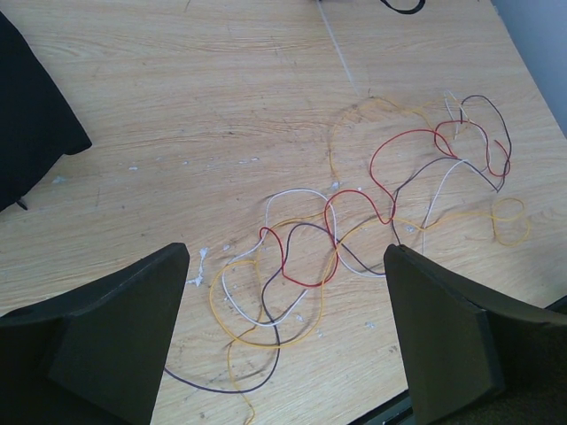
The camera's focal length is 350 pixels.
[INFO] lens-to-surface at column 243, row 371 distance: 33.3 centimeters
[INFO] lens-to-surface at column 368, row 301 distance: 40.1 centimeters
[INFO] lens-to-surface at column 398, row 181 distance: 47.3 centimeters
